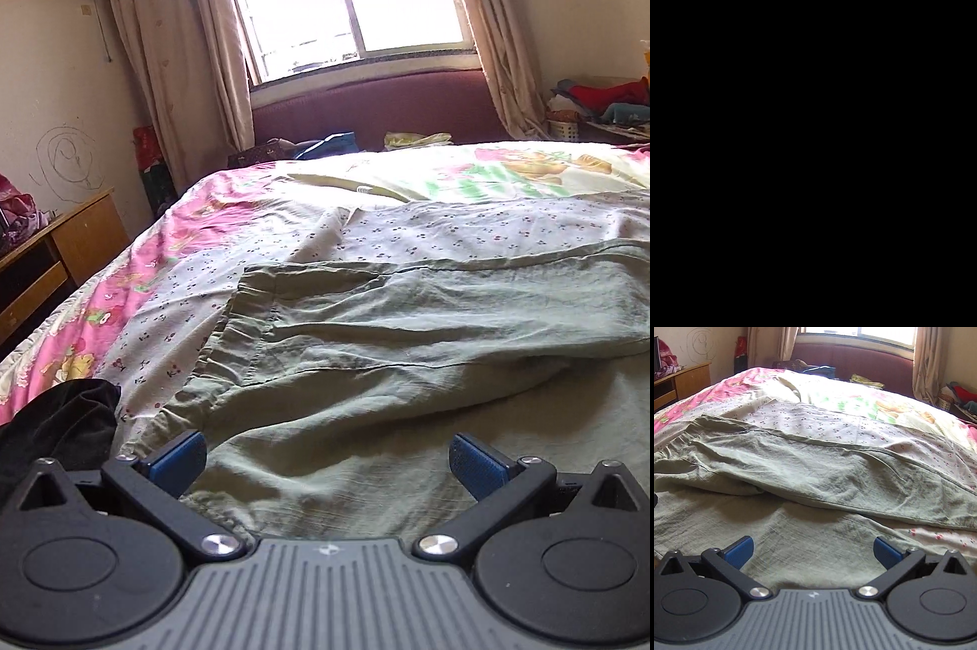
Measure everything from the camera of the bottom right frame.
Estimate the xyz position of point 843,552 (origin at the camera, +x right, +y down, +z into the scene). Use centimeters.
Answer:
(3.3, 7.4, 20.6)

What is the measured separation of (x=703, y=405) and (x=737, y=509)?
0.564 m

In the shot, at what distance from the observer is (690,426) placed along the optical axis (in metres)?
0.366

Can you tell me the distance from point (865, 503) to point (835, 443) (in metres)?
0.170

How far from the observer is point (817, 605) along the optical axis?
4.8 cm

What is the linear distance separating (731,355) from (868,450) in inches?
97.87

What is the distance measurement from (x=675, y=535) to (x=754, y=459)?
0.621ft

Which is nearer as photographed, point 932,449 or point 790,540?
point 790,540

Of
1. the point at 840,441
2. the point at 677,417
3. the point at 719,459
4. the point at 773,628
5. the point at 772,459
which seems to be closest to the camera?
the point at 773,628

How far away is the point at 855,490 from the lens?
275 millimetres

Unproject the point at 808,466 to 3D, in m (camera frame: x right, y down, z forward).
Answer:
(-0.013, -0.037, 0.321)

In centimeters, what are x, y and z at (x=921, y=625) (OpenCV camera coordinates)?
(3.0, 3.8, 3.4)

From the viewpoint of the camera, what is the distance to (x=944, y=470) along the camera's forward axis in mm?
376

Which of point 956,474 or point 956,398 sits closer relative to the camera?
point 956,474

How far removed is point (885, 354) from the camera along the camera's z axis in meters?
1.489

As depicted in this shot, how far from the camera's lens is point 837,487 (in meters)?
0.274

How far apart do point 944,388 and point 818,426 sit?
1.844m

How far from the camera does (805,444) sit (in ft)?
1.281

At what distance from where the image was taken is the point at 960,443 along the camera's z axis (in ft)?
1.599

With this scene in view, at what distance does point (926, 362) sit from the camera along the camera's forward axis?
131.2cm

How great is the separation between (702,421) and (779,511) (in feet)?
1.151

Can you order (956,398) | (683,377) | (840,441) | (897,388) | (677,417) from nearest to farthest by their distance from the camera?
(840,441) < (677,417) < (683,377) < (956,398) < (897,388)
